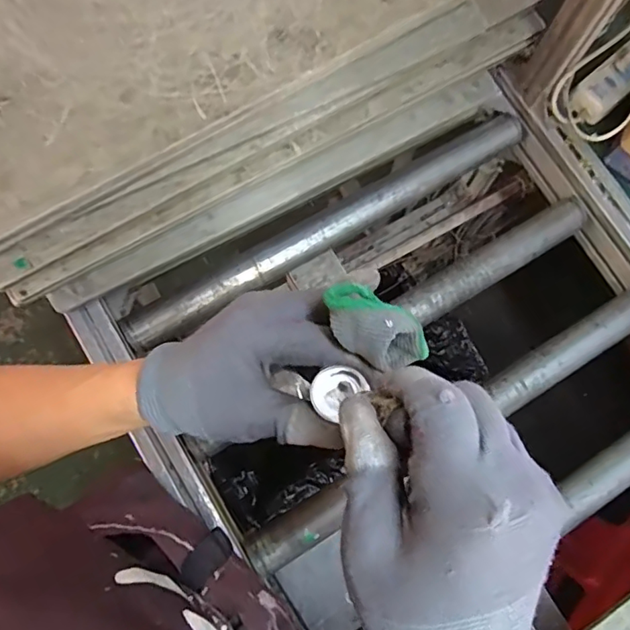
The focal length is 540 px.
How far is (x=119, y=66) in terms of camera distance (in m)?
0.555

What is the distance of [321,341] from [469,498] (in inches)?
4.84

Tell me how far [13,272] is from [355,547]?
47.7 cm

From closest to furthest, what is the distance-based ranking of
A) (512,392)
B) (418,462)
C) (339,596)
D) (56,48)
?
1. (418,462)
2. (56,48)
3. (512,392)
4. (339,596)

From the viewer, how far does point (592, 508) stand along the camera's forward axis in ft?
1.966

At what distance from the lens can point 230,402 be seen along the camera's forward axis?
273mm

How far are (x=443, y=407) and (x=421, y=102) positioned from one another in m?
0.566

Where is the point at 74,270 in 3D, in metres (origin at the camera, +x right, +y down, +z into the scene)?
(-0.249, -0.045, 0.574)

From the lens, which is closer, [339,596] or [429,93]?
[429,93]

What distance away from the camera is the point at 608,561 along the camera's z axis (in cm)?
98.1

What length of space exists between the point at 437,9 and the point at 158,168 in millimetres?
346

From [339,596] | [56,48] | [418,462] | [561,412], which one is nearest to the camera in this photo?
[418,462]

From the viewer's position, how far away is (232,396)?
0.272 meters

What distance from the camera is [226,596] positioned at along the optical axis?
385 millimetres

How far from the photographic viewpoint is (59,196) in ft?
1.692

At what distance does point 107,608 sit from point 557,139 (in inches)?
29.03

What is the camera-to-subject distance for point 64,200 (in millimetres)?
518

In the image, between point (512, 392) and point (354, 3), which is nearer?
point (354, 3)

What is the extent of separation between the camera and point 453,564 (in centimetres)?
16.7

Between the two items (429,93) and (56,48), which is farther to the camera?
(429,93)

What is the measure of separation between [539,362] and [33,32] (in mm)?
662

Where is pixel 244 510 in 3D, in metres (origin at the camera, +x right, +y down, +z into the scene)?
(-0.114, 0.319, 0.871)

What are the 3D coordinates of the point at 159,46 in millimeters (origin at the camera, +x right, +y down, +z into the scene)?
(-156, -270, 560)
